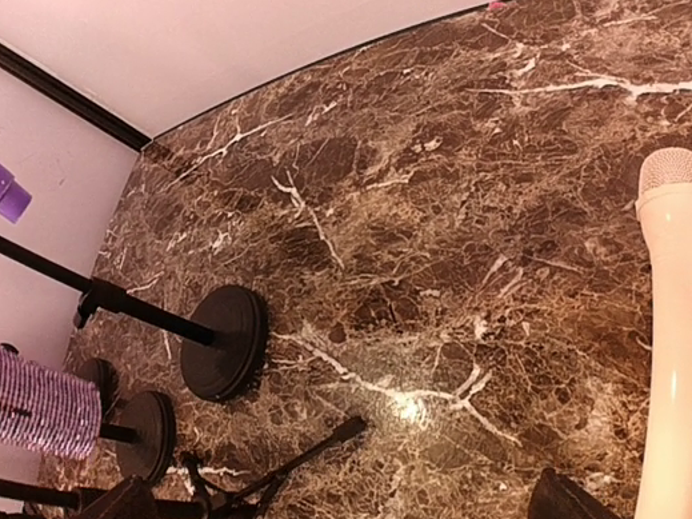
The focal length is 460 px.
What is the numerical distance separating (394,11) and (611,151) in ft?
1.038

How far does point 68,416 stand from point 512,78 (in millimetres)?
380

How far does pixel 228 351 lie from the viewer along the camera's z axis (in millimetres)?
385

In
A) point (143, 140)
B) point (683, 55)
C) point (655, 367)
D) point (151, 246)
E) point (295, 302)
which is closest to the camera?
point (655, 367)

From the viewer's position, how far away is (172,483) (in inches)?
15.49

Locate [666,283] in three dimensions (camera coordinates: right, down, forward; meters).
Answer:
(0.161, 0.011, 0.191)

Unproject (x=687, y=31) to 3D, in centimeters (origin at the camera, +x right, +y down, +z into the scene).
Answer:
(26.4, -18.0, 25.6)

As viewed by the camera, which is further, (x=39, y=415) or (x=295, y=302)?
(x=295, y=302)

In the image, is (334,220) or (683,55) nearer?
(683,55)

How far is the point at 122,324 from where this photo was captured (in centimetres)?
58.1

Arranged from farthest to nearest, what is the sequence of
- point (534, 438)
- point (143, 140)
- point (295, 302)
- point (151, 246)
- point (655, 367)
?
1. point (143, 140)
2. point (151, 246)
3. point (295, 302)
4. point (534, 438)
5. point (655, 367)

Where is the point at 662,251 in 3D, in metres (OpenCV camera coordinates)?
(0.161, -0.005, 0.195)

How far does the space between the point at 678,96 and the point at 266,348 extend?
0.384m

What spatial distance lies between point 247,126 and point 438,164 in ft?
1.043

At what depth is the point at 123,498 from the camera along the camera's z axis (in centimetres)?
8.0

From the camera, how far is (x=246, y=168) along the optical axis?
1.736 ft

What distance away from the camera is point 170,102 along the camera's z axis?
732mm

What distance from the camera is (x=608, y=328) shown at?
0.230m

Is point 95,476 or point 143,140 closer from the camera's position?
point 95,476

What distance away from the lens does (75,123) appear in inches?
29.96

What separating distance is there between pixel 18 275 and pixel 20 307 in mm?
57

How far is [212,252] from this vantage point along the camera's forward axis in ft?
1.648

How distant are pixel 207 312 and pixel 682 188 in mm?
401
